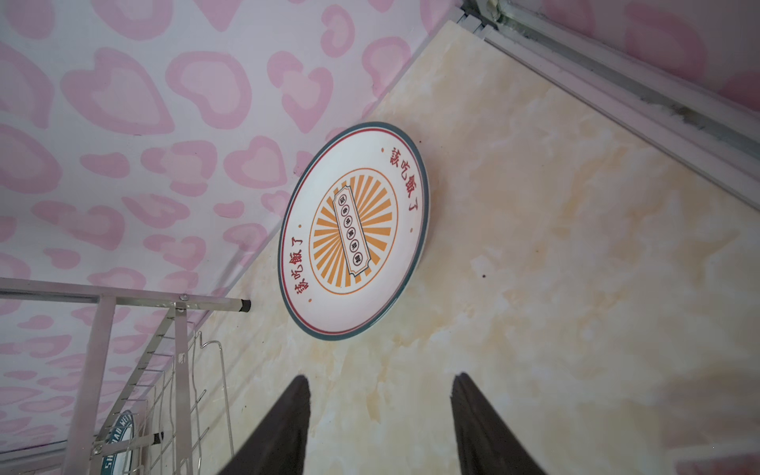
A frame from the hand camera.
**How far am I from the white floral plate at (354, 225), measured at the fingertips?
A: 7 in
B: 4 in
C: 5 in
D: 3 in**
A

